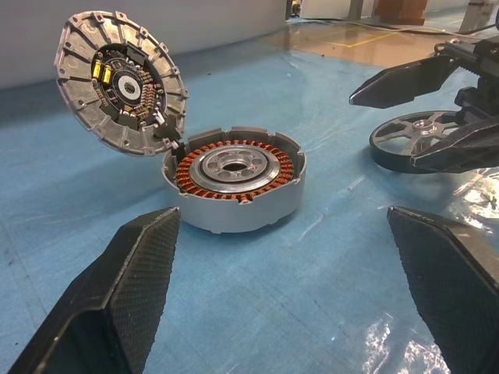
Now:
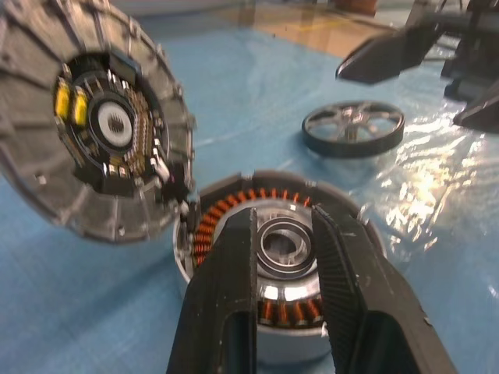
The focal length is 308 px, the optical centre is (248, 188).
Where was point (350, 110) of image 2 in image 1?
[422, 122]
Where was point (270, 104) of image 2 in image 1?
[330, 122]
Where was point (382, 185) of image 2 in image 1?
[467, 198]
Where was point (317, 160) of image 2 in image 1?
[390, 176]
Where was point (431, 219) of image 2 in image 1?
out of view
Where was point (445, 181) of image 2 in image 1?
out of view
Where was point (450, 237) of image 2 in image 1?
out of view
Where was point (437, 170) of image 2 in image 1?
out of view
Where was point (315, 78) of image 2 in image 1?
hidden
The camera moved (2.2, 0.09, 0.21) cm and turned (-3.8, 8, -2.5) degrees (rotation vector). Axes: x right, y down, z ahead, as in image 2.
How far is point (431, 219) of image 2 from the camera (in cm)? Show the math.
In image 1: out of view, so can't triangulate
Depth by eye ≈ 20.7 cm
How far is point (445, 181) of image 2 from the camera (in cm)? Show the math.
In image 1: out of view, so can't triangulate
Depth by eye ≈ 24.5 cm
